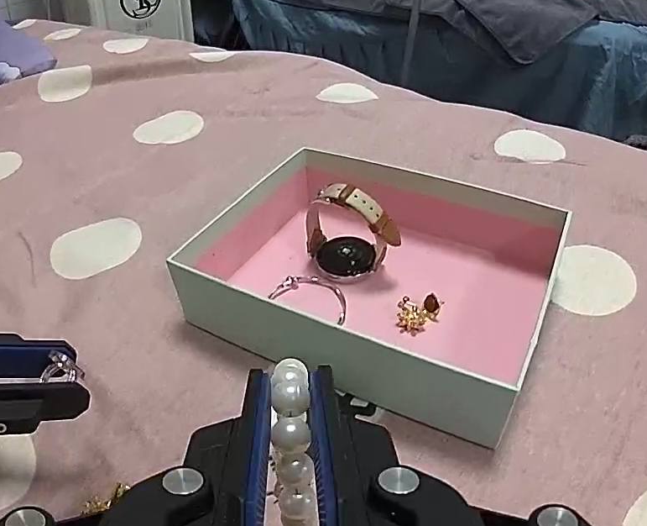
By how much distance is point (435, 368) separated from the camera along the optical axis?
21.5cm

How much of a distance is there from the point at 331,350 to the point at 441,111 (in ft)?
1.117

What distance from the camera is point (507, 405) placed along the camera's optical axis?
0.205m

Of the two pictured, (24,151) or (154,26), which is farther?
(154,26)

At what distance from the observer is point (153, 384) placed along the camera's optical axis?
267 mm

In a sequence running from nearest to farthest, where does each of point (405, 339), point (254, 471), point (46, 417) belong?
point (254, 471) < point (46, 417) < point (405, 339)

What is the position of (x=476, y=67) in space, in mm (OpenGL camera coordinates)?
(280, 350, -858)

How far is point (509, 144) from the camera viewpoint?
1.484 ft

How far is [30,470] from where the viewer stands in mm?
213

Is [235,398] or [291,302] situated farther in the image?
[291,302]

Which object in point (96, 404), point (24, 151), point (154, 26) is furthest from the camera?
point (154, 26)

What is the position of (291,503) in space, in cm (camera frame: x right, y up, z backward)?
(-0.8, -6.2, -12.2)

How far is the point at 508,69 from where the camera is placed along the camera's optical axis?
2.696 feet

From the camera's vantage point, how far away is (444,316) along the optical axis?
301 millimetres

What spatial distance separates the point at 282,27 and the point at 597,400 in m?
1.403

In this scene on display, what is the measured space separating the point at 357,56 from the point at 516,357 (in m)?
1.027

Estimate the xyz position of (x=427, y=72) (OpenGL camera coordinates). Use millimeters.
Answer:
(203, 363, -929)

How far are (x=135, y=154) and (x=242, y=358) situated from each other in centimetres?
26.1

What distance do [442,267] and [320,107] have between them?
0.250m

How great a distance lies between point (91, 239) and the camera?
1.166 feet

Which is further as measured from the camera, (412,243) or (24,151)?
(24,151)

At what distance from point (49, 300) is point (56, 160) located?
0.199m

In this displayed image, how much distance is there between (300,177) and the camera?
1.247 feet
